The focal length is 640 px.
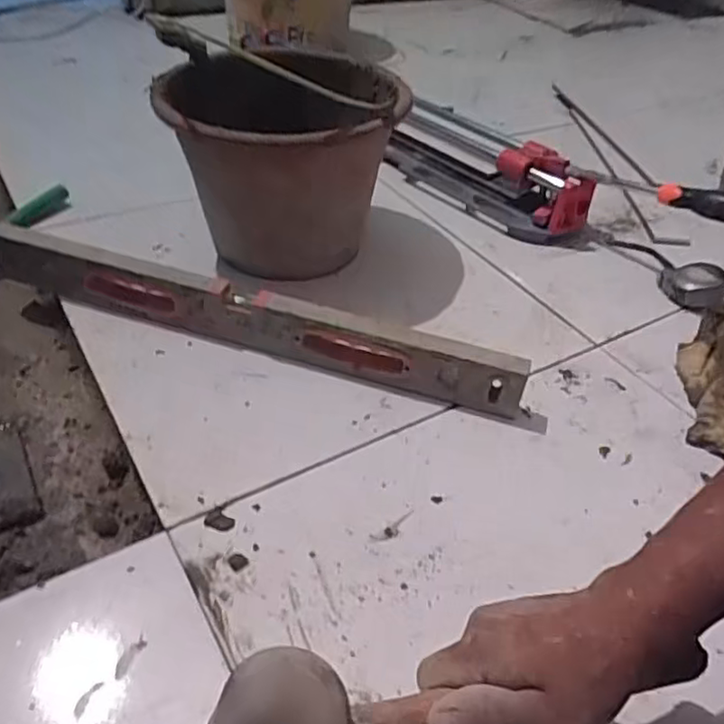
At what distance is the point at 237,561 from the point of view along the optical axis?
1.584 ft

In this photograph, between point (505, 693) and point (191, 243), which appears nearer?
point (505, 693)

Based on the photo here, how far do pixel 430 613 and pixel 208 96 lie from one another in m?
0.618

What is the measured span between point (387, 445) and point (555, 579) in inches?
7.09

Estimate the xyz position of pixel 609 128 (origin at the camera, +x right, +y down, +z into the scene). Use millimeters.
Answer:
(528, -497, 1358)

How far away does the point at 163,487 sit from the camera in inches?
20.89

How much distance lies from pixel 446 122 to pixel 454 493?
2.255 feet

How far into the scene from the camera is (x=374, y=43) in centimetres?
171.7

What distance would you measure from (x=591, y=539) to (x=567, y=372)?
21.1cm

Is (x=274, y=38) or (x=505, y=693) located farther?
(x=274, y=38)

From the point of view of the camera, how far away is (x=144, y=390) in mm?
611

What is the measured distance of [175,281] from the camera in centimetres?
65.4

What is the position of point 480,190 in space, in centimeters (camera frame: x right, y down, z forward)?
(18.0, -26.0, 96.4)

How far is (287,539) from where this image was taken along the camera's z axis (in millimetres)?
500

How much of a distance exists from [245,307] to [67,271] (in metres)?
0.223

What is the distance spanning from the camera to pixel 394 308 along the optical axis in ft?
2.575

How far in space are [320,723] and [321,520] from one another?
0.816ft

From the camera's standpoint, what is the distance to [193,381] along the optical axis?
2.050 ft

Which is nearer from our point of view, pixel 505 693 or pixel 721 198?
pixel 505 693

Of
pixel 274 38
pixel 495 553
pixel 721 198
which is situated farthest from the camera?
pixel 274 38

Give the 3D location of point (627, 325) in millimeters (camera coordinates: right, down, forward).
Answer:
(316, -43, 757)

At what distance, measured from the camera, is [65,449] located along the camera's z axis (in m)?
0.607

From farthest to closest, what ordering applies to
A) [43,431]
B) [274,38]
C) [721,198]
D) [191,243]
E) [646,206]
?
[274,38] > [646,206] > [191,243] > [721,198] > [43,431]
